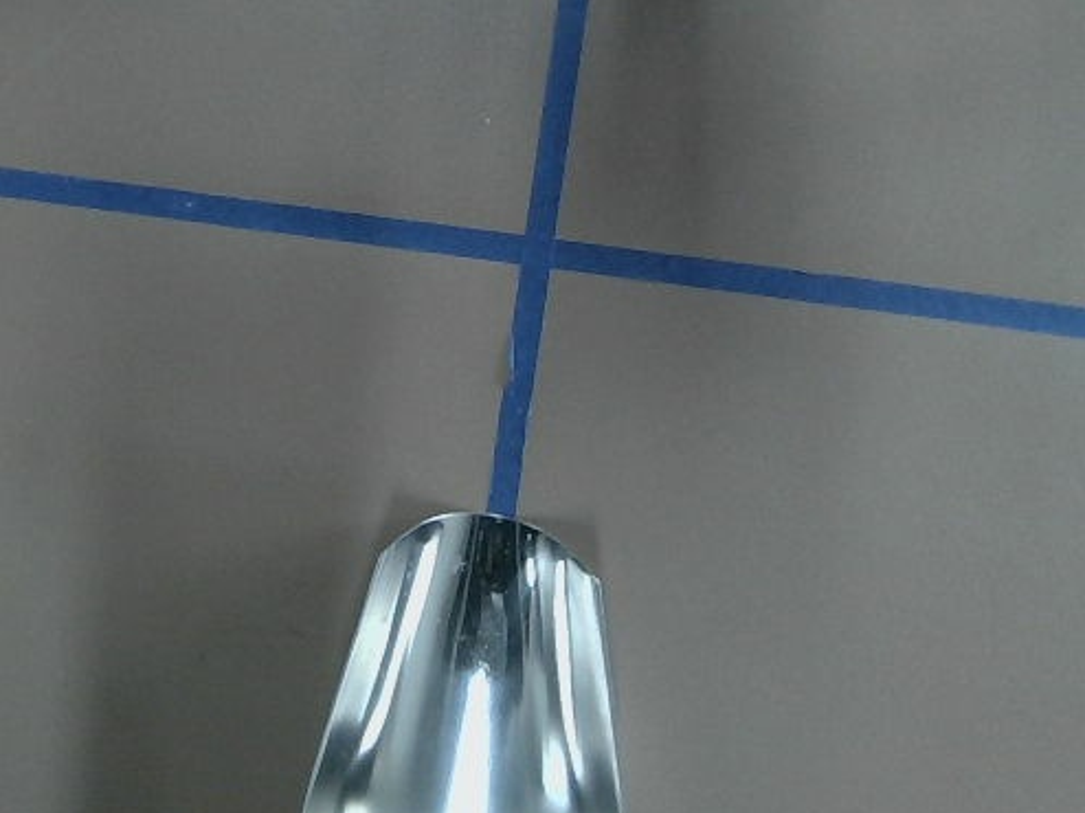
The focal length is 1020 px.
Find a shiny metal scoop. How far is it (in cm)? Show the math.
Location: (466, 778)
Opposite edges: (332, 713), (609, 713)
Span in pixels = 609 − 332 = 277 px
True span ≈ 8.7 cm
Depth = focal length × true span / span in pixels = 1020 × 8.7 / 277 = 32.0 cm
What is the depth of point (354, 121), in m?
0.341
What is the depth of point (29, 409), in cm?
34.4
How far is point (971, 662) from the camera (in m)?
0.333
